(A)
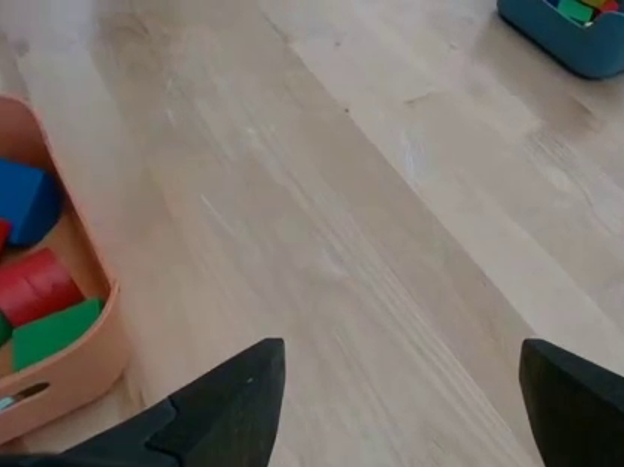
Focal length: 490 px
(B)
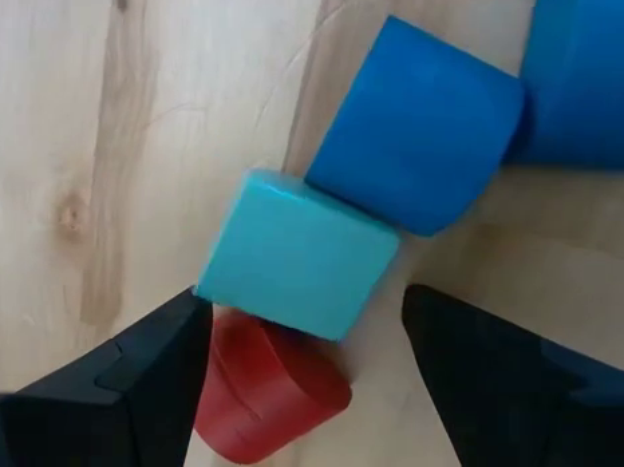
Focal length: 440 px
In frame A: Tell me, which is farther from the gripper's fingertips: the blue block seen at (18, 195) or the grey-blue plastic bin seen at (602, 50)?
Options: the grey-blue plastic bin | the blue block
the grey-blue plastic bin
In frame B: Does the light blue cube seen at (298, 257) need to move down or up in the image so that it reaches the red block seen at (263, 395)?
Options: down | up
down
